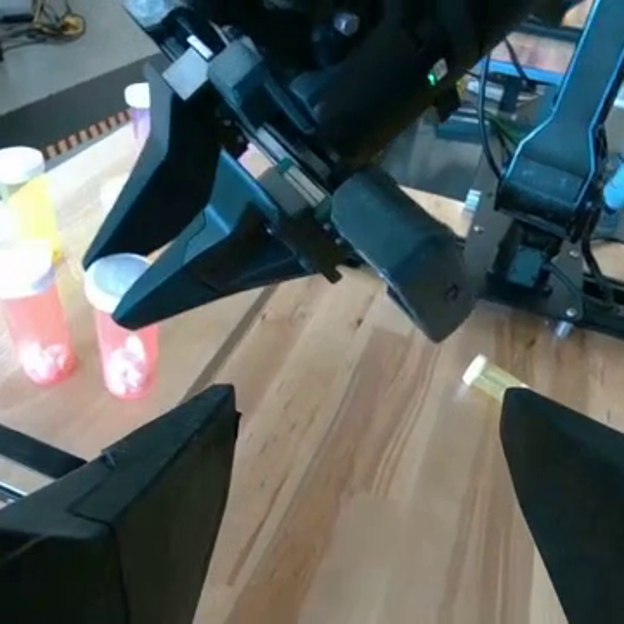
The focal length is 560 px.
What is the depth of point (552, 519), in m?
0.089
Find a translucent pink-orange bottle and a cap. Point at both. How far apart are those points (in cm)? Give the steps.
Translucent pink-orange bottle: pixel (127, 347), depth ≈ 24.0 cm
Cap: pixel (115, 269), depth ≈ 21.0 cm
Offset across the image ≈ 3.1 cm
Depth offset = 24.0 − 21.0 = 3.0 cm
Straight-line distance = √(offset across the image² + depth offset²) = √(3.1² + 3.0²) = 4.3 cm
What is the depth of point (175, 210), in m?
0.219
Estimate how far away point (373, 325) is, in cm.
52.8
